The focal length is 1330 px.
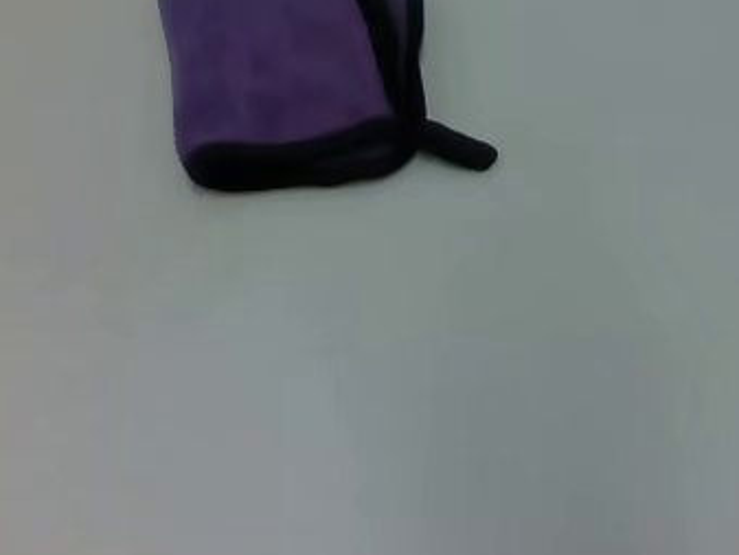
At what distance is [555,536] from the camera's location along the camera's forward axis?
0.495 m

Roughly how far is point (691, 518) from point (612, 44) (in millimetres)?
231

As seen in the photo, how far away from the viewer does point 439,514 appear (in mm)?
500

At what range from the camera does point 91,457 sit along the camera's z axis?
0.515 meters

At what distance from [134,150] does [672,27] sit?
255 millimetres

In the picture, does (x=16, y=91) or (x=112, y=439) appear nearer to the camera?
(x=112, y=439)

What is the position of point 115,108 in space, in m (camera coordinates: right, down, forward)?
(-0.113, -0.076, 0.600)

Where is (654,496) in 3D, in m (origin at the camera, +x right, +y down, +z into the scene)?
(0.107, 0.082, 0.502)

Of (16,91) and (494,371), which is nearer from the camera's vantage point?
(494,371)

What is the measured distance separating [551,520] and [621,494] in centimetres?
2.9

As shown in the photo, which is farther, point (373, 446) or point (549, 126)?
point (549, 126)

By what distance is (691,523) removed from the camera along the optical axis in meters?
0.497

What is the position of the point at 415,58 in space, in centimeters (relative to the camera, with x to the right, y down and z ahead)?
(2.1, -9.9, 59.8)

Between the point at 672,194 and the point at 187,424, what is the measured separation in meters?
0.227

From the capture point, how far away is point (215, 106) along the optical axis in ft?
1.873

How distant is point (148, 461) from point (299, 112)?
16.0 centimetres

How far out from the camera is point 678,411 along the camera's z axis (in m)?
0.520

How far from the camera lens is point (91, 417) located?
52.3 cm

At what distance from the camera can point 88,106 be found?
0.601 metres

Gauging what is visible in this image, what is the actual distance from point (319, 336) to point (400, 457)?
0.061 meters

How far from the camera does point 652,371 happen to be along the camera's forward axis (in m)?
0.528
